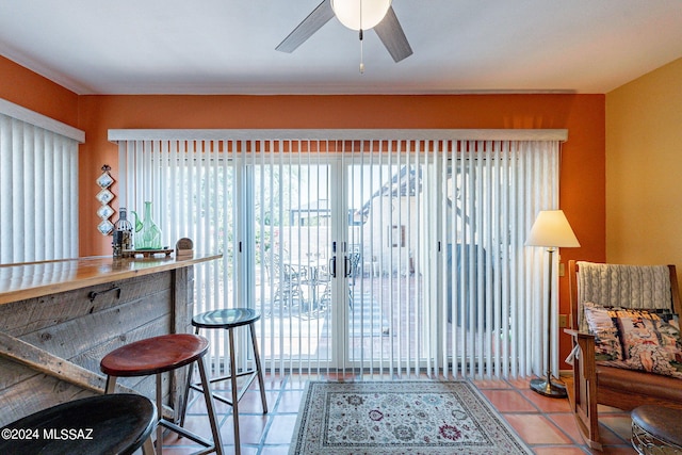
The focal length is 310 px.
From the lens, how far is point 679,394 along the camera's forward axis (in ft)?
6.07

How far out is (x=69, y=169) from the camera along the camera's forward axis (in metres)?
2.76

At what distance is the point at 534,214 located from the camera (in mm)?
2838

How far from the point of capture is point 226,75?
2617 mm

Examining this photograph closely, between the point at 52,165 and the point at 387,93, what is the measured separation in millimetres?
2922

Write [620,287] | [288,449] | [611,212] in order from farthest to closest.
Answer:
1. [611,212]
2. [620,287]
3. [288,449]

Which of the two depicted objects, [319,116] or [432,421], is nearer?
[432,421]

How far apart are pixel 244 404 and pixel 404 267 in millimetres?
1699

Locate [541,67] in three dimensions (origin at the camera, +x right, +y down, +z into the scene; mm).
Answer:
(1602, -1275, 2494)

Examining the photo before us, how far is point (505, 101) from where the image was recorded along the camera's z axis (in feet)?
9.55

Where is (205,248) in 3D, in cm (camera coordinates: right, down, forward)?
(-121, 19, 279)

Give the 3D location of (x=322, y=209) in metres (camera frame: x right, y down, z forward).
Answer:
(-0.17, -0.16, 2.85)

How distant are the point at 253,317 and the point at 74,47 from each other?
2281 millimetres

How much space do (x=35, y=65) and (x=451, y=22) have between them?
10.1ft

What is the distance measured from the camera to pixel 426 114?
114 inches

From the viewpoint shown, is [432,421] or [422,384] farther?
[422,384]

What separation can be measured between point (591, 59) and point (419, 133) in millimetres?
1345

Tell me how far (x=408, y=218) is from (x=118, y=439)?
240 cm

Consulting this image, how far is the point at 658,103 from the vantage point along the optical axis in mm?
2477

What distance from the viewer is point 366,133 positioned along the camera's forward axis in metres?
2.79

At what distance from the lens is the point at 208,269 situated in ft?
9.21

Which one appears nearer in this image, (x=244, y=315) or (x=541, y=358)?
(x=244, y=315)

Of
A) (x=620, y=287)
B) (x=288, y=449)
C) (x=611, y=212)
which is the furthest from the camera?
(x=611, y=212)
